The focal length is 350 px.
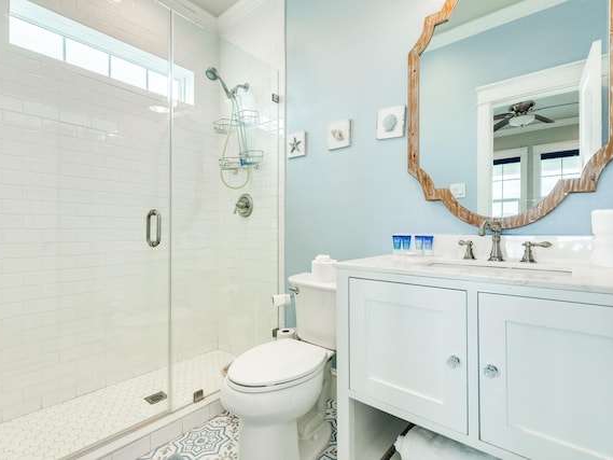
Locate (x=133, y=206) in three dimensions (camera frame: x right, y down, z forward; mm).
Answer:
(-1105, -151, 2231)

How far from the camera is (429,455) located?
118 cm

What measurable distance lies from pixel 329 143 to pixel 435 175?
657 millimetres

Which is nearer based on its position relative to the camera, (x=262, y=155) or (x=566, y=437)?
(x=566, y=437)

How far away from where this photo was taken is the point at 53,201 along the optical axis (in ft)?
6.37

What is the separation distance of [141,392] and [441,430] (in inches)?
65.6

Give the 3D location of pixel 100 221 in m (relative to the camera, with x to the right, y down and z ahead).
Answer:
(-1.24, -0.05, 2.12)

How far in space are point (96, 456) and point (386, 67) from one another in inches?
86.4

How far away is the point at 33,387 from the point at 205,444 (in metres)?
1.01

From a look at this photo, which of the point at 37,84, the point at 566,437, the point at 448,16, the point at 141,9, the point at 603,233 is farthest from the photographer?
the point at 141,9

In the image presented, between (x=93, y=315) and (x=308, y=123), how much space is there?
1723 millimetres

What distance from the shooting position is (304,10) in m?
2.15

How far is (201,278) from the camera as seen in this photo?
2.40 meters

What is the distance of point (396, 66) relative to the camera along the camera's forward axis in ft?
5.64

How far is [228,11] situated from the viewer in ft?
8.47

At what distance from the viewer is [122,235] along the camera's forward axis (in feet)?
7.23

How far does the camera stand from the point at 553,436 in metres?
0.91

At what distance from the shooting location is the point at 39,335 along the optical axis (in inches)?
74.8

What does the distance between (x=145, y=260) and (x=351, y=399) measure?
1619 mm

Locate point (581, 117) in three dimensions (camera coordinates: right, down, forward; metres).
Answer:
(1.03, -0.42, 1.28)

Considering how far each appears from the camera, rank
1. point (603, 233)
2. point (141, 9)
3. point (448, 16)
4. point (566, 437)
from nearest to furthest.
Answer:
point (566, 437) < point (603, 233) < point (448, 16) < point (141, 9)

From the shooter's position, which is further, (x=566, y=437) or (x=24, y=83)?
(x=24, y=83)
